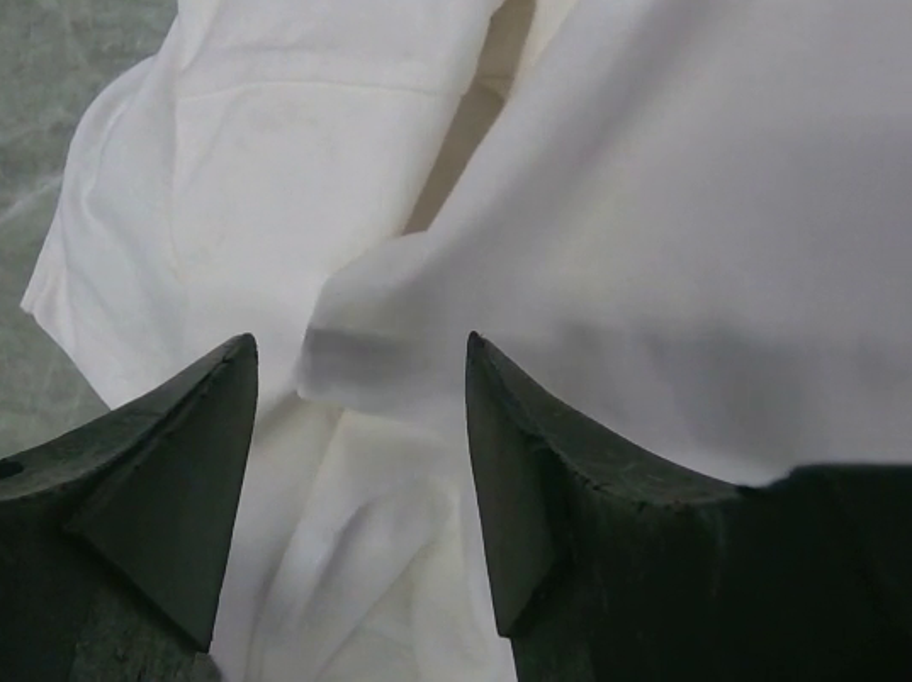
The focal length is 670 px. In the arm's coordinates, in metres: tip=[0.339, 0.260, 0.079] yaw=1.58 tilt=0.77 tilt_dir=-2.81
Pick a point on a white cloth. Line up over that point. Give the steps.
White cloth: pixel (671, 228)
Spot straight below the gripper: (380, 336)
Offset right in the image ≈ 0.070 m
Offset up in the image ≈ 0.024 m
Image right, in the arm's axes = (cos(yaw), sin(yaw)) = (cos(1.58), sin(1.58)) = (-0.009, 1.000)
Image up, in the arm's axes = (-sin(yaw), cos(yaw)) = (-1.000, -0.009)
Move = offset right × image right + offset up × image up = 0.070 × (-0.009, 1.000) + 0.024 × (-1.000, -0.009) = (-0.025, 0.070) m
Target = tip + move = (0.339, 0.260) + (-0.025, 0.070) = (0.314, 0.330) m
Length of the move = √((-0.025)² + 0.070²) = 0.074 m
Already lined up (within 0.02 m)? 0.074 ≥ 0.02, so no
